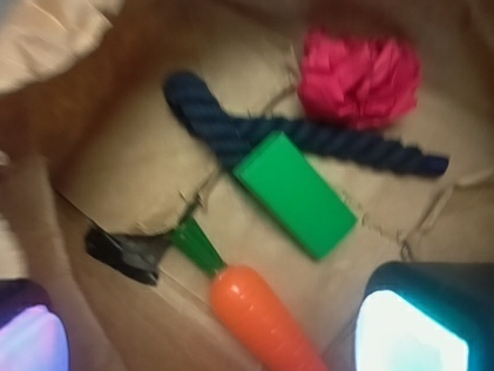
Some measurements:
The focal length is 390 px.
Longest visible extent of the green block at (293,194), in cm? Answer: roughly 6.2 cm
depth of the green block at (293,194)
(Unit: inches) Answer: roughly 7.2 in
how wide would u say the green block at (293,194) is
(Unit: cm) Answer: roughly 2.9 cm
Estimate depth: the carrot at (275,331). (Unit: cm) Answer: roughly 18.0 cm
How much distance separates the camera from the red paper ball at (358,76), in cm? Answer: roughly 17.4 cm
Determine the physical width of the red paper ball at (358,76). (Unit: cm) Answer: roughly 5.7 cm
